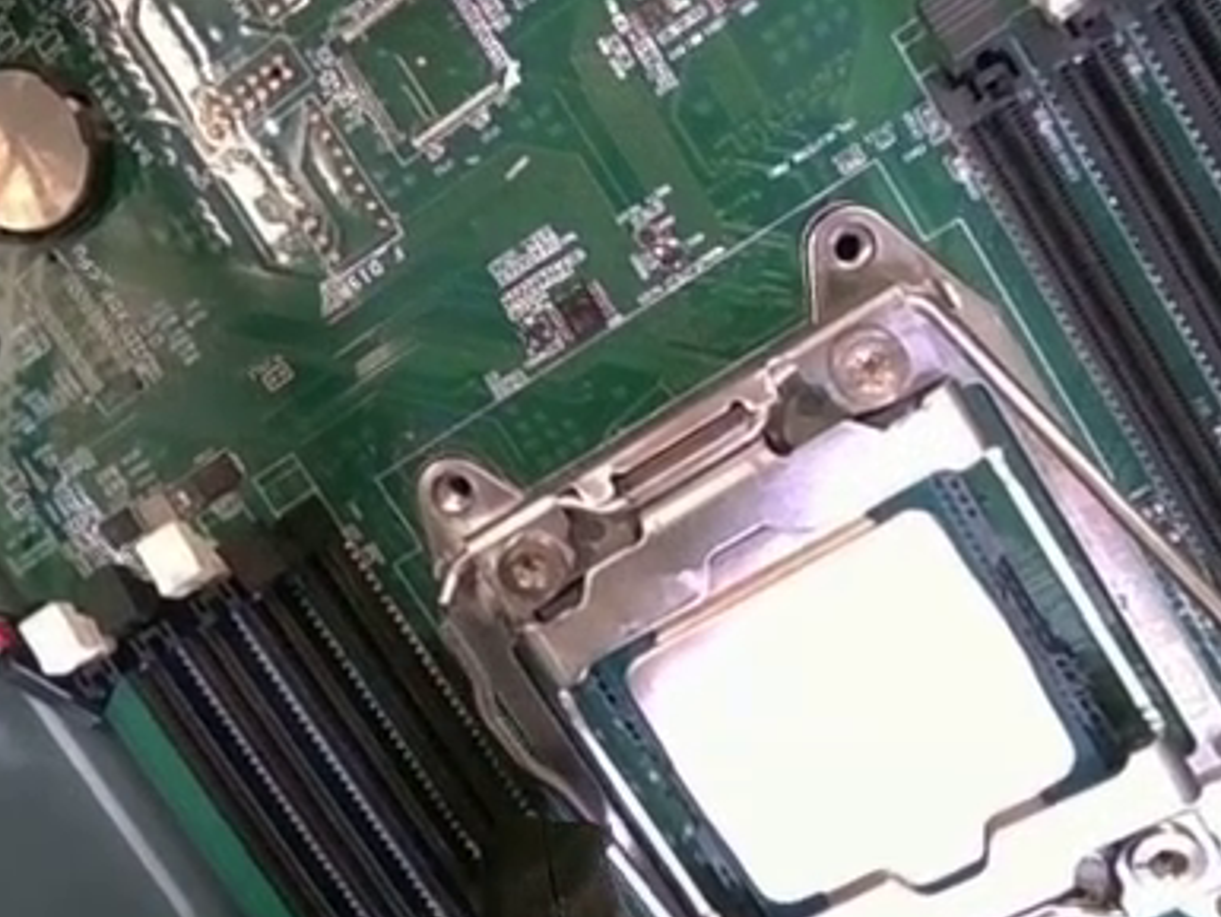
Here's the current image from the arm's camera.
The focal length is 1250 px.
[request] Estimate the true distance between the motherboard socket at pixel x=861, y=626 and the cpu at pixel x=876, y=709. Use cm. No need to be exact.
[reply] 1 cm
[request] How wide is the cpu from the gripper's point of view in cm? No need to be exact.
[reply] 4 cm
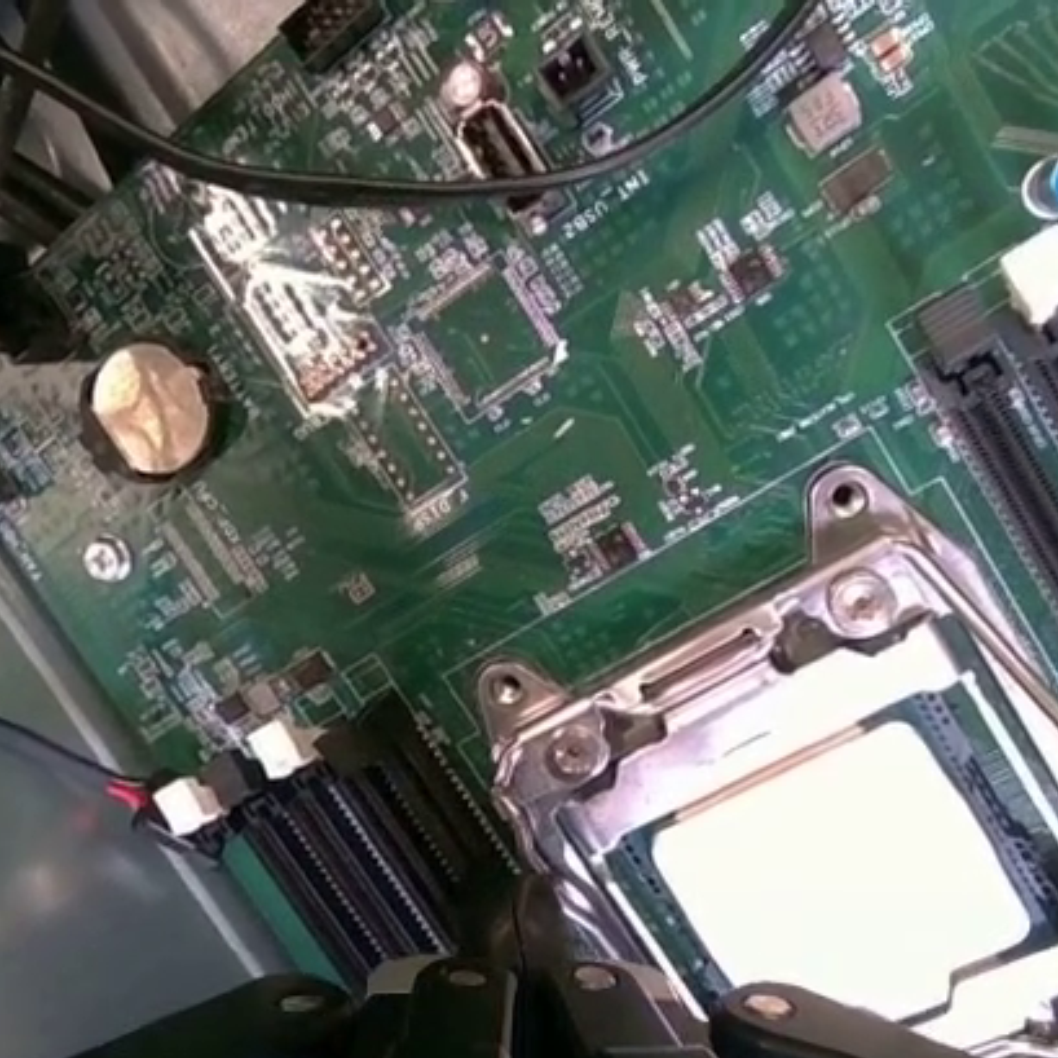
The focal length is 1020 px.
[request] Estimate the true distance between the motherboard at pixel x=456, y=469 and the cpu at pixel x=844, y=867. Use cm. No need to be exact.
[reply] 8 cm
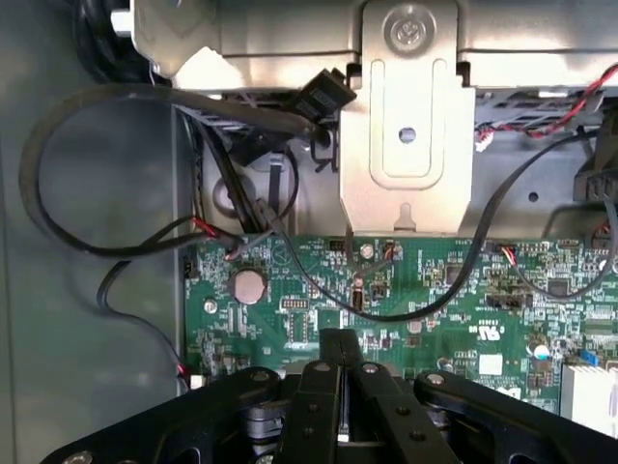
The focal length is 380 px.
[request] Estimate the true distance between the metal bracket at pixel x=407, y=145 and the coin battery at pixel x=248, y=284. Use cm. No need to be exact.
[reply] 13 cm
